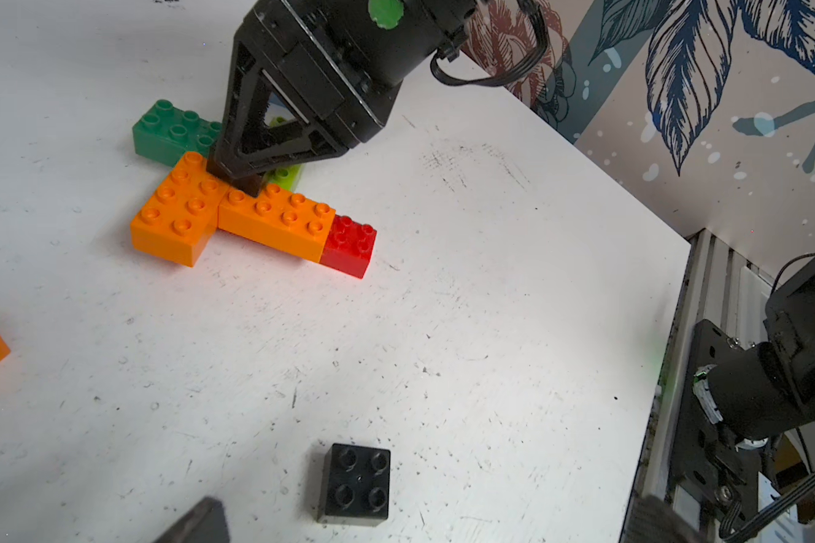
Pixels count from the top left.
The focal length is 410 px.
### Knock the black square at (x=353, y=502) into the outer orange brick at (x=173, y=226): which way does the outer orange brick at (x=173, y=226) go on camera, right or left?
left

### In a horizontally mirrored copy of this shot, the outer orange brick at (x=173, y=226) sits on which side of the black square, left or right?
right

